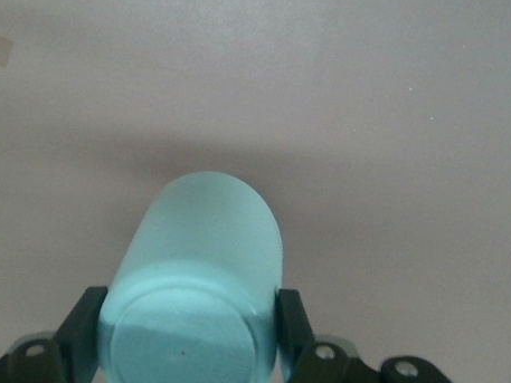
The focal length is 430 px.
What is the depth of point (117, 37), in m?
0.360
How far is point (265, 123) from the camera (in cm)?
37.2
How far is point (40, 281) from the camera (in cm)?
40.3
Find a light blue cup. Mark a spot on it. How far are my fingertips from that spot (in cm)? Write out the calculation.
Where the fingertips would meet: pixel (195, 309), depth ~ 16.4 cm
Light blue cup: pixel (188, 332), depth ~ 12.5 cm
Forward = object depth - fingertip depth = 12.5 - 16.4 = -3.9 cm
Right of the fingertips ~ 0.0 cm
Down from the fingertips ~ -0.8 cm
Total distance = sqrt(forward**2 + right**2 + down**2) = sqrt((-3.9)**2 + 0.0**2 + (-0.8)**2) = 4.0 cm
